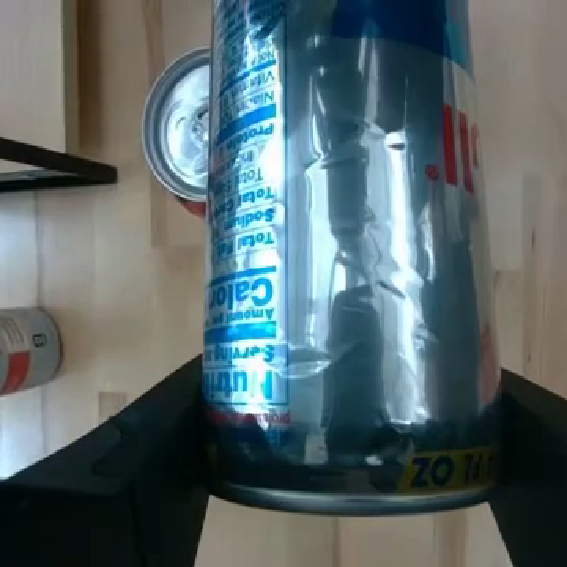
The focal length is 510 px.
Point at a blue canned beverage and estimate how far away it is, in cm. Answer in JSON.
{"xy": [352, 367], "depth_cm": 7.4}
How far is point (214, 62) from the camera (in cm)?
9.5
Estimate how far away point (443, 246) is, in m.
0.077
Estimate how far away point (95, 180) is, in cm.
31.4
